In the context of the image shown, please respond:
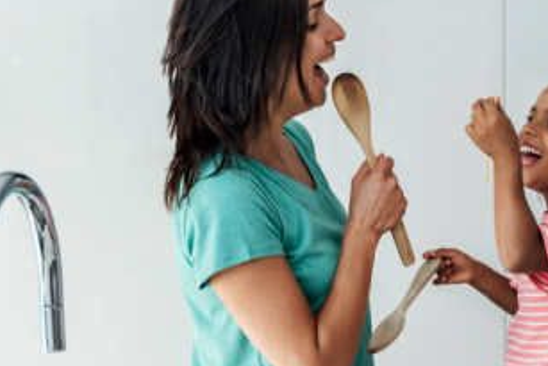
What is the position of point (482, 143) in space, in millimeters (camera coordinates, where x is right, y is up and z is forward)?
(290, 55, 1695)

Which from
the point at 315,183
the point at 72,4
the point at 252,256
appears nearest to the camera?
the point at 252,256

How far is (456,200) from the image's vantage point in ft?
8.75

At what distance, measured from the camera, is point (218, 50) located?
1.47m

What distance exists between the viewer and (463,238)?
2665mm

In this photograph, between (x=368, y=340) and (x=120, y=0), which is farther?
(x=120, y=0)

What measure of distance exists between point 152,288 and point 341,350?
1.07 m

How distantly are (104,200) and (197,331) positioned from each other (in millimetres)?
924

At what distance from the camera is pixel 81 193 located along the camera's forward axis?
2.37 metres

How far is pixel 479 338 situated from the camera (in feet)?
8.77

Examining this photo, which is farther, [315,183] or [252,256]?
[315,183]

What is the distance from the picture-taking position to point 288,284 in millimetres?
1362

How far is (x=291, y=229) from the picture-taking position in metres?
1.46

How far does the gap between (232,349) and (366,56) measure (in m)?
1.27

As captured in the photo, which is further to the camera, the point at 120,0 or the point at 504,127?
the point at 120,0

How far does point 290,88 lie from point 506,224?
1.17 feet

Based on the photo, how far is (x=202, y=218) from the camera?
139cm

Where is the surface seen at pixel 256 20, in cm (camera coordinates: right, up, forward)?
(-2, 19, 147)

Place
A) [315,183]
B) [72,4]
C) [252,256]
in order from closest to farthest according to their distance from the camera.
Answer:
[252,256], [315,183], [72,4]

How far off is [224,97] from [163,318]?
102 cm

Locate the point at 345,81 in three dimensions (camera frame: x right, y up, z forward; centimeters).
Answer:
(10, 14, 168)

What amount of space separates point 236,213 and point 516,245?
18.2 inches

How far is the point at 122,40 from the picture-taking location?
2.42m
